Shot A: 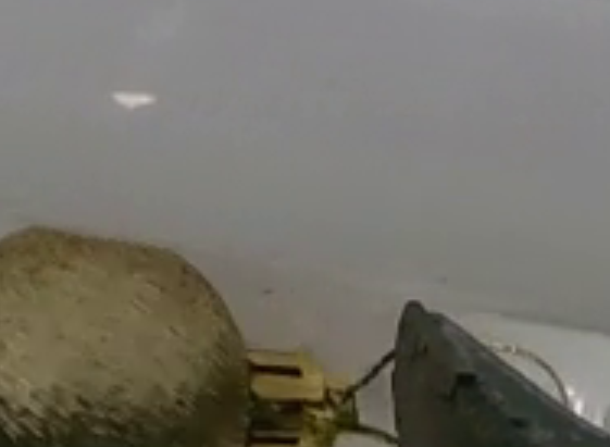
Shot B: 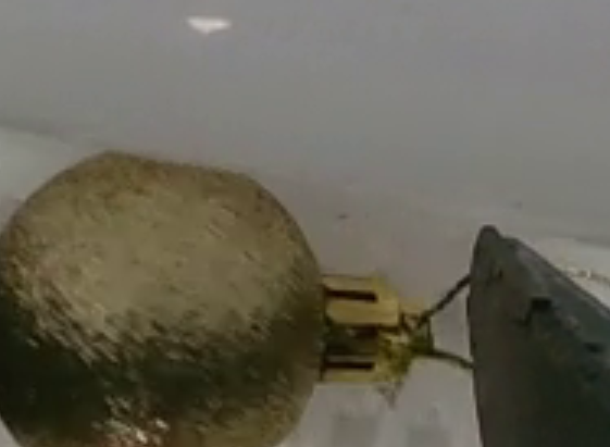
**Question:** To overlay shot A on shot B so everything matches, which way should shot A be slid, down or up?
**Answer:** up

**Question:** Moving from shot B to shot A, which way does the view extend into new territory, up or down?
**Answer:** up

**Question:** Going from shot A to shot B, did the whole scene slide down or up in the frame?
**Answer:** up

